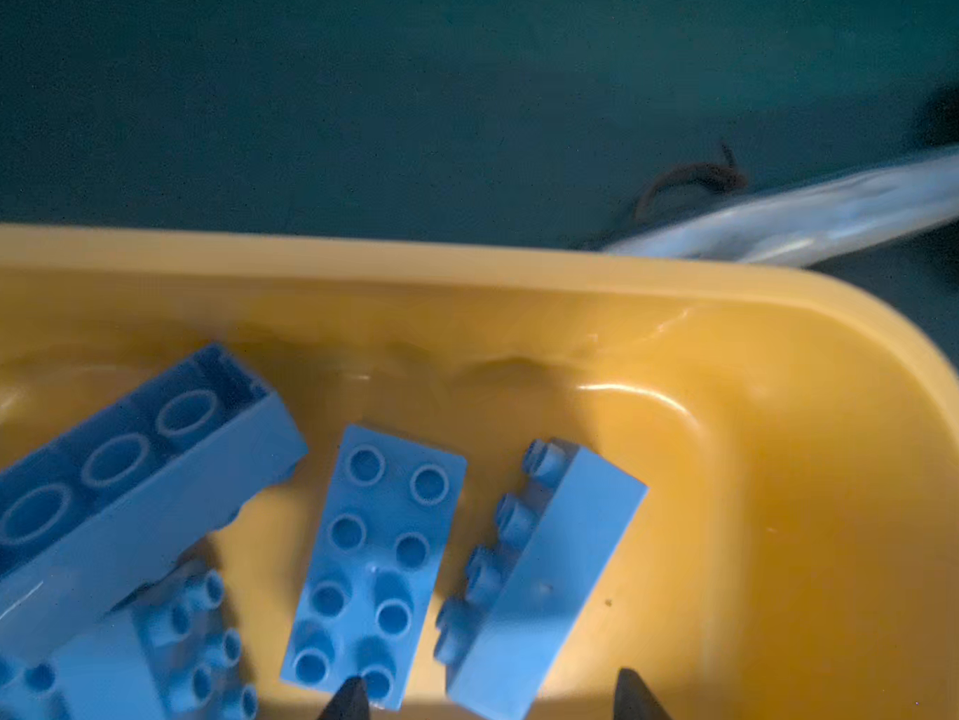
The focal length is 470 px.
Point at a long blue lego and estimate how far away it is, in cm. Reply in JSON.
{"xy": [396, 481], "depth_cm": 12.0}
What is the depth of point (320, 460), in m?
0.134
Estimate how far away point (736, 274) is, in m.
0.077
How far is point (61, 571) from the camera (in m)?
0.092
